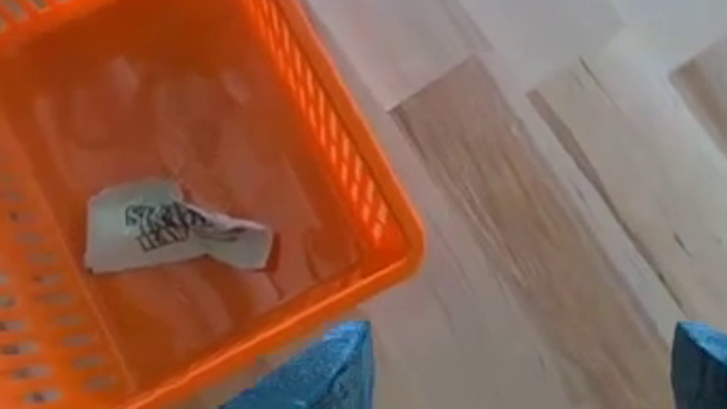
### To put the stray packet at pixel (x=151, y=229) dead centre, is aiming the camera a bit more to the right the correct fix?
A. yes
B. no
B

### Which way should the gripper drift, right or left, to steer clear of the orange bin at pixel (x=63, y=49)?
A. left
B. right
B

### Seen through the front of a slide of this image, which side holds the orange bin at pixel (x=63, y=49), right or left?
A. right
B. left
B

